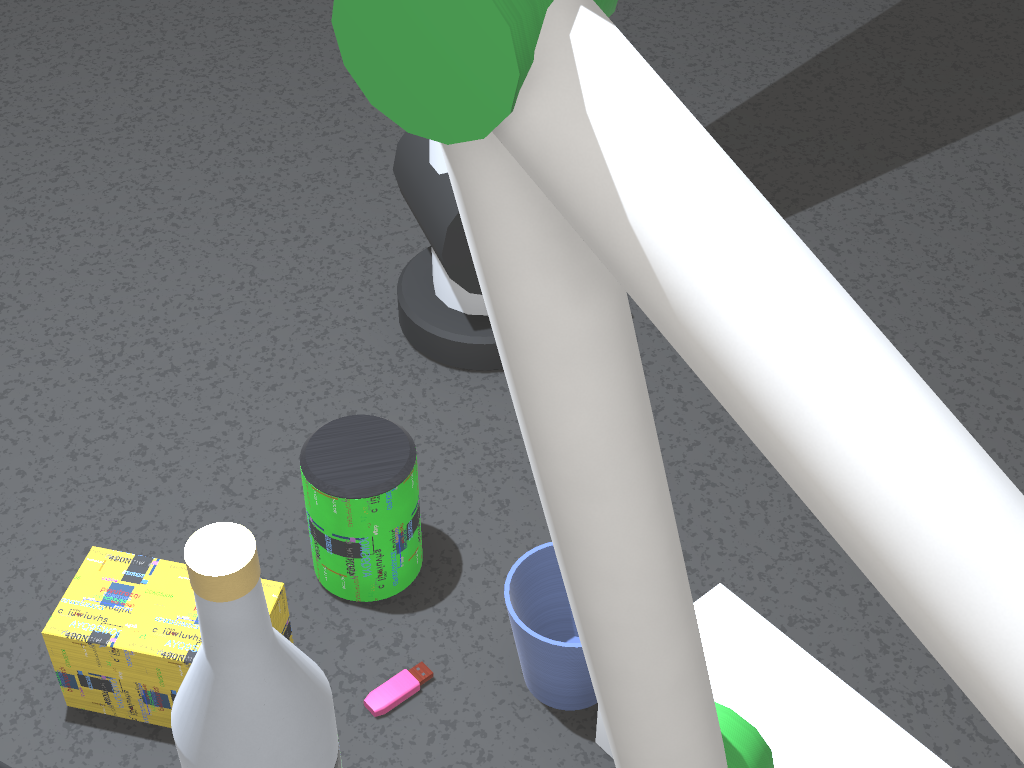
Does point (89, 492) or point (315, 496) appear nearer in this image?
point (315, 496)

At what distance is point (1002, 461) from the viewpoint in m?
1.070

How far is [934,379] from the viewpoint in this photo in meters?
1.135

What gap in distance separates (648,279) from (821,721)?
1.584ft

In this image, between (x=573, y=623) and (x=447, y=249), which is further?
(x=447, y=249)

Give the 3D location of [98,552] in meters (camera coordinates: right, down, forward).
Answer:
(-0.257, 0.105, 0.904)

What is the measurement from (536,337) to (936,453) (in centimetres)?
14.5

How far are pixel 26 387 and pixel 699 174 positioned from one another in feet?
2.753

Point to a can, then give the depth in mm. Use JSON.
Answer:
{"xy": [362, 507], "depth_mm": 904}

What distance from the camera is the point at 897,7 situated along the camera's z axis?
5.152ft

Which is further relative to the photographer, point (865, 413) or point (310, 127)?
point (310, 127)

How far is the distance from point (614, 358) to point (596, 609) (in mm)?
114

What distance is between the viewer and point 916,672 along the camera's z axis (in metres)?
0.932

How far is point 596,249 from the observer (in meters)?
0.422

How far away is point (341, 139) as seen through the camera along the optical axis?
4.524 feet

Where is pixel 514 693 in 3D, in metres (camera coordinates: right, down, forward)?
(0.002, 0.195, 0.919)

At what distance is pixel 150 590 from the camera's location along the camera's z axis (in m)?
0.882

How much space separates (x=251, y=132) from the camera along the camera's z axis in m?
1.387
